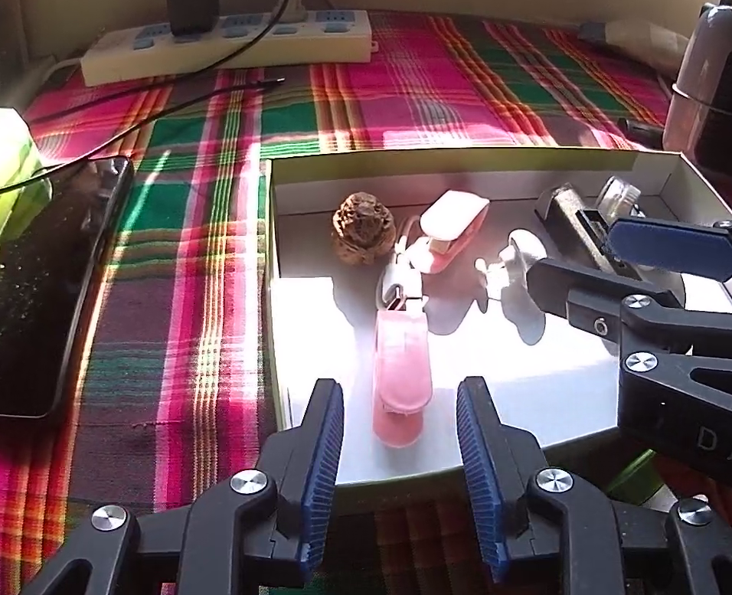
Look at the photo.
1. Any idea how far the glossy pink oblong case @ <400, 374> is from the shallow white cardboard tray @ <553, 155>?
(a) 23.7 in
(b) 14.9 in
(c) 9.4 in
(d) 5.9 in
(d) 5.9 in
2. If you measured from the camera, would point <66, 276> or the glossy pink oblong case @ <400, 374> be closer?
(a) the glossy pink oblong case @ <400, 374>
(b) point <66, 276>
(a) the glossy pink oblong case @ <400, 374>
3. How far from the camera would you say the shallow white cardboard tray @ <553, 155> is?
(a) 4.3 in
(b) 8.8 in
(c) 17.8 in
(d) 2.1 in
(b) 8.8 in
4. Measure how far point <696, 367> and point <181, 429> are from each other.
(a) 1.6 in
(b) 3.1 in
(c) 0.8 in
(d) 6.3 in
(d) 6.3 in
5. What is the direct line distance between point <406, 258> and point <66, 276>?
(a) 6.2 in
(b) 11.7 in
(a) 6.2 in
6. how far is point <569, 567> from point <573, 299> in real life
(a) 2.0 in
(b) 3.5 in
(b) 3.5 in
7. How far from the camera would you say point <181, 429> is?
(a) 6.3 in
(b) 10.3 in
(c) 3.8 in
(a) 6.3 in
